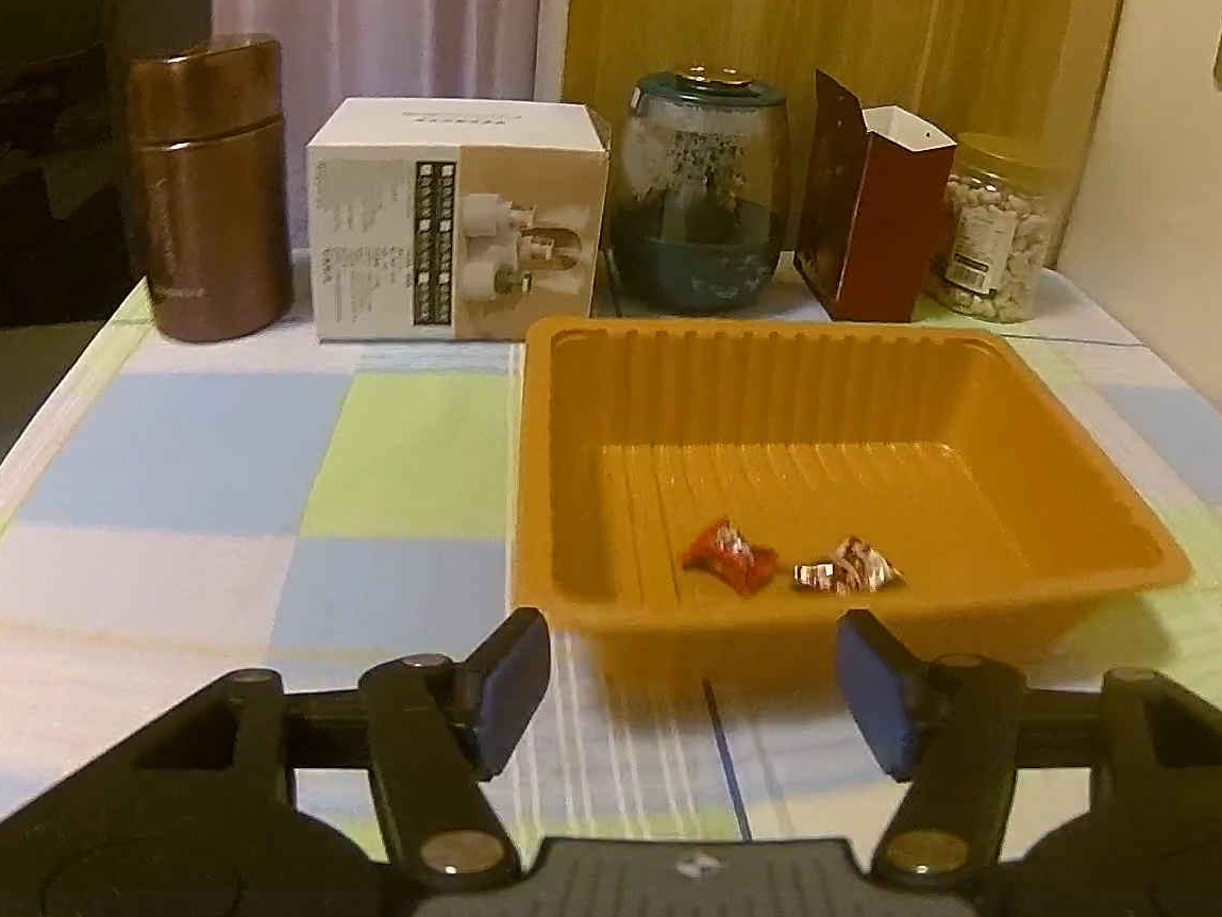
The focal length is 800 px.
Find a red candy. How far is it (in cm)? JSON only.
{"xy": [719, 553], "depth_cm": 35.4}
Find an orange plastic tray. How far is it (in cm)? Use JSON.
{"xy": [920, 443], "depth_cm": 46.1}
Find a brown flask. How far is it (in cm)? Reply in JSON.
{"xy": [205, 120], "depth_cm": 39.4}
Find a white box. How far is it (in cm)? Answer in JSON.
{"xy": [453, 217], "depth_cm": 45.5}
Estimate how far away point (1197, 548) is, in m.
0.405
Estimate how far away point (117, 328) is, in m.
0.464
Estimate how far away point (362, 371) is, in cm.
45.8
